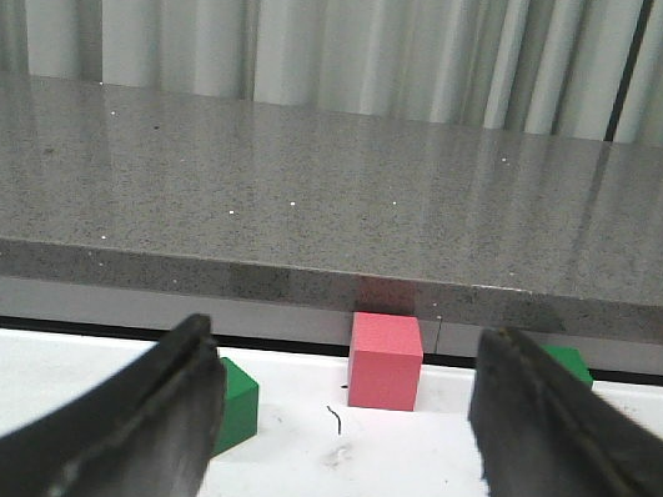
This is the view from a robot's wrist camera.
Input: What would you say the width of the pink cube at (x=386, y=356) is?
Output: 60 mm
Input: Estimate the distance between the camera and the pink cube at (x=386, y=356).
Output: 519 mm
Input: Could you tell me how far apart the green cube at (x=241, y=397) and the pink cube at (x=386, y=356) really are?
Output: 125 mm
